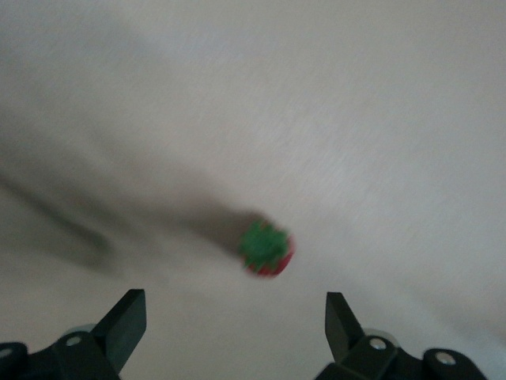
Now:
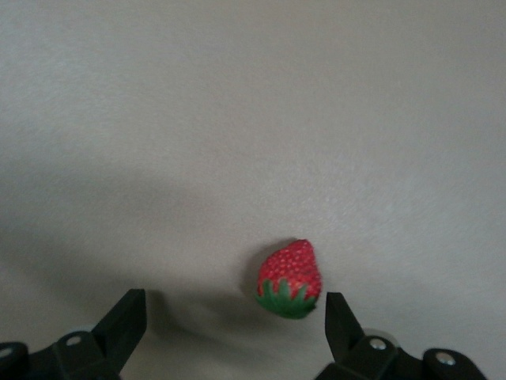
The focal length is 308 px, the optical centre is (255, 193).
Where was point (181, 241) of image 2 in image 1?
[210, 145]
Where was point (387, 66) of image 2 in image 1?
[444, 52]
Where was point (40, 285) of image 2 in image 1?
[72, 143]
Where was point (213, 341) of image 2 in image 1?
[211, 237]
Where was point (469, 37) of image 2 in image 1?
out of view
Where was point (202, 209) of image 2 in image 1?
[238, 124]
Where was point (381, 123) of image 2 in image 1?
[415, 103]
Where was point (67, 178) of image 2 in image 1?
[121, 48]
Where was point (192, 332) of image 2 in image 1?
[196, 224]
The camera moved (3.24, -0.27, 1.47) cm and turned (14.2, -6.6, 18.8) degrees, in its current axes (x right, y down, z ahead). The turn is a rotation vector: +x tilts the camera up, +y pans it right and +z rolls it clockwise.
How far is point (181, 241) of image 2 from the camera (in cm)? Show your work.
Match in image 1: (210, 145)
Lens distortion: small
With the camera's turn undone = (210, 145) rotated by (-14.2, 6.6, -18.8) degrees = (245, 232)
Parallax in x = 245 − 181 = 64 px
Pixels from centre = 245 − 255 = -10 px
Depth = (focal length × move right − pixels from centre × move ahead) ÷ parallax = (308 × 3.24 − (-10) × 1.47) ÷ 64 = (997.92 − (-14.7)) ÷ 64 = 1012.62 ÷ 64 = 15.8 cm
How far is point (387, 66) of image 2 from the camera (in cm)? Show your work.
Match in image 1: (444, 52)
Lens distortion: small
With the camera's turn undone = (444, 52) rotated by (-14.2, 6.6, -18.8) degrees = (430, 74)
Parallax in x = 430 − 387 = 43 px
Pixels from centre = 430 − 255 = 175 px
Depth = (focal length × move right − pixels from centre × move ahead) ÷ parallax = (308 × 3.24 − 175 × 1.47) ÷ 43 = (997.92 − 257.25) ÷ 43 = 740.67 ÷ 43 = 17.2 cm
